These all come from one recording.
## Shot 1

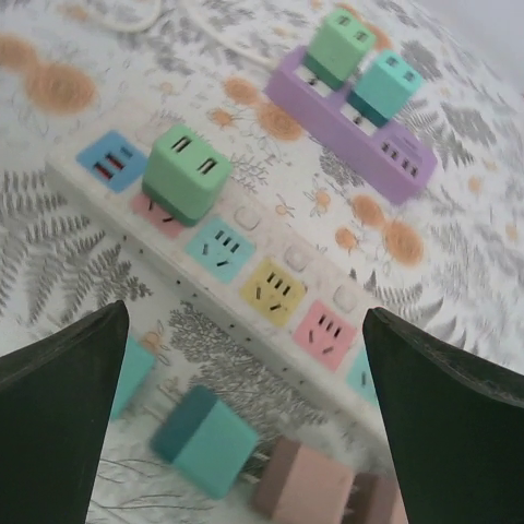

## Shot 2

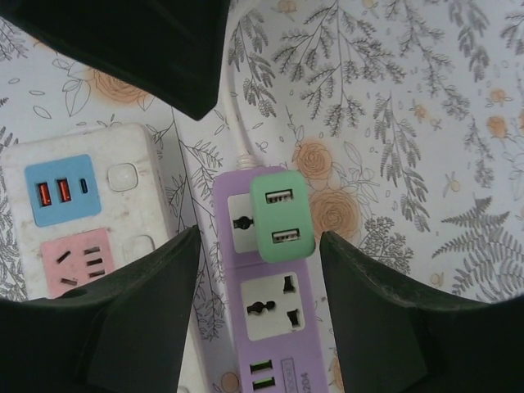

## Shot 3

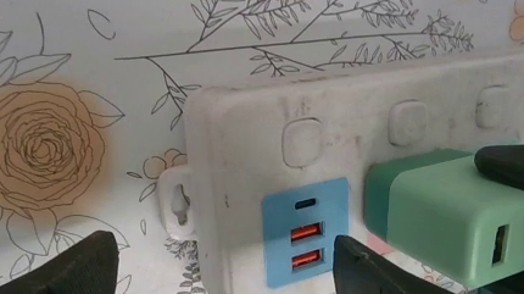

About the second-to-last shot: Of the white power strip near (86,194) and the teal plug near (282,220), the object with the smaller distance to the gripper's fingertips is the teal plug.
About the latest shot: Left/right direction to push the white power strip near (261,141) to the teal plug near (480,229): right.
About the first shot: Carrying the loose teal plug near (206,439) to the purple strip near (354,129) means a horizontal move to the right in the frame.
